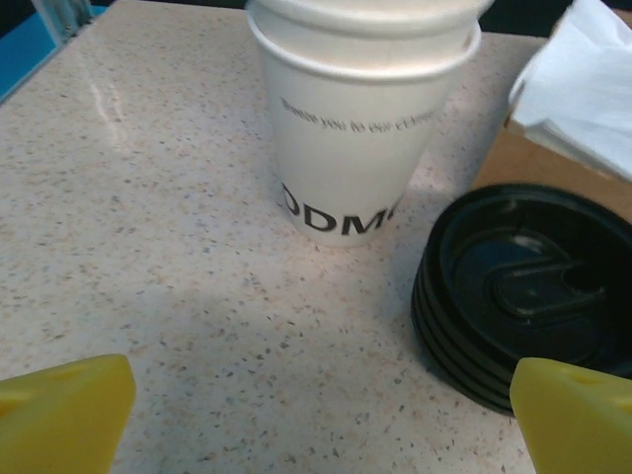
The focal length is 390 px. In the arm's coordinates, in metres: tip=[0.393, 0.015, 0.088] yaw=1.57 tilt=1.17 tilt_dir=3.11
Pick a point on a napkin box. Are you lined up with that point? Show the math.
Napkin box: pixel (516, 160)
Where the gripper would land, going straight down: (309, 445)
Gap right in the picture: about 0.100 m
Gap up in the picture: about 0.121 m
Picture right, in the arm's axes = (cos(yaw), sin(yaw)) = (cos(1.57), sin(1.57)) = (0.001, 1.000)
Picture up, in the arm's axes = (-sin(yaw), cos(yaw)) = (-1.000, 0.001)
Move = gap right * picture right + gap up * picture up = 0.100 * (0.001, 1.000) + 0.121 * (-1.000, 0.001) = (-0.121, 0.100) m
Target = tip + move = (0.393, 0.015) + (-0.121, 0.100) = (0.272, 0.115) m
Length of the move = sqrt((-0.121)^2 + 0.100^2) = 0.157 m
Lined up (within 0.02 m)? 0.157 >= 0.02, so no
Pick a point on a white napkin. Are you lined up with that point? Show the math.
White napkin: pixel (571, 94)
Where the gripper would land, going straight down: (309, 445)
Gap right in the picture: about 0.166 m
Gap up in the picture: about 0.200 m
Picture right, in the arm's axes = (cos(yaw), sin(yaw)) = (cos(1.57), sin(1.57)) = (0.001, 1.000)
Picture up, in the arm's axes = (-sin(yaw), cos(yaw)) = (-1.000, 0.001)
Move = gap right * picture right + gap up * picture up = 0.166 * (0.001, 1.000) + 0.200 * (-1.000, 0.001) = (-0.200, 0.166) m
Target = tip + move = (0.393, 0.015) + (-0.200, 0.166) = (0.193, 0.181) m
Length of the move = sqrt((-0.200)^2 + 0.166^2) = 0.260 m
Lined up (within 0.02 m)? 0.260 >= 0.02, so no
